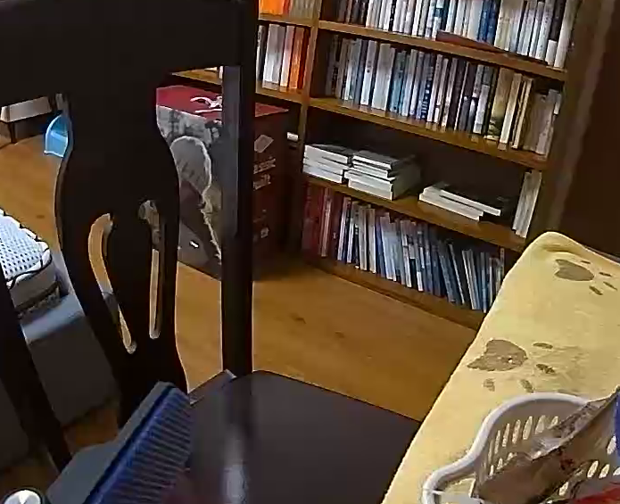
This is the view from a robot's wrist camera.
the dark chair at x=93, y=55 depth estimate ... 0.474 m
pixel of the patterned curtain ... not found
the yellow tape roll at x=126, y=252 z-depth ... no yellow tape roll in this image
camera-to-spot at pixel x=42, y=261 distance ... 1.086 m
